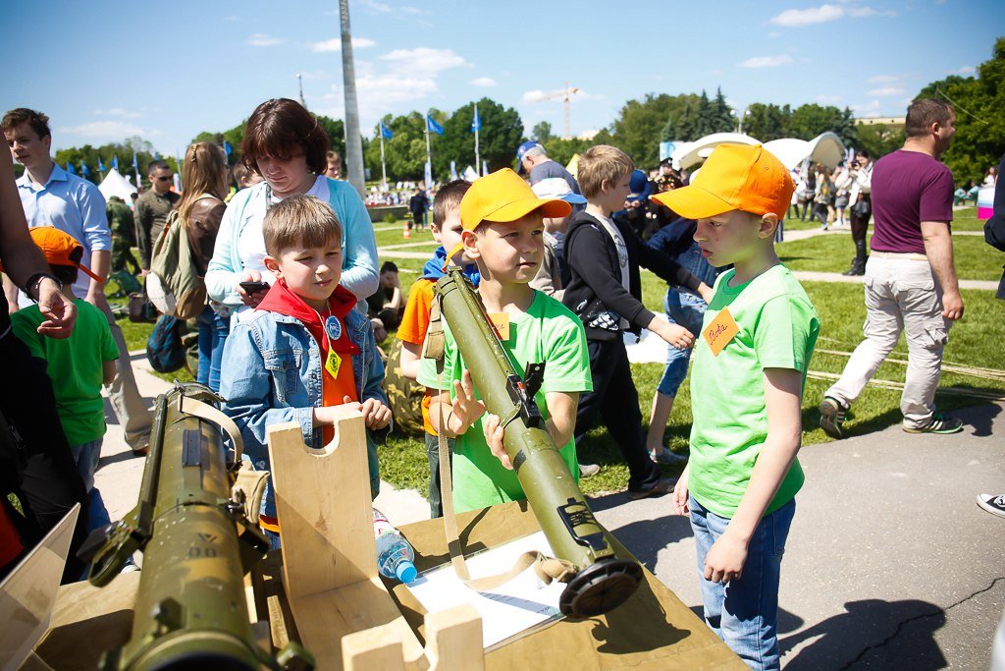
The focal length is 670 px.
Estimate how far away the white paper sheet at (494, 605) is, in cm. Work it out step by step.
Edge pixels: (413, 597), (549, 545)
Physical size ≈ 36.6 cm
Size in pixels = √((549 − 413)² + (597 − 545)²) = 146 px
Depth = focal length × physical size ÷ size in pixels = 670 × 36.6 ÷ 146 = 168.0 cm
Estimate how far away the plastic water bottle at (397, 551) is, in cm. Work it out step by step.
Edge pixels: (378, 510), (387, 578)
Physical size ≈ 18.3 cm
Size in pixels = √((387 − 378)² + (578 − 510)²) = 69 px
Depth = focal length × physical size ÷ size in pixels = 670 × 18.3 ÷ 69 = 177.7 cm
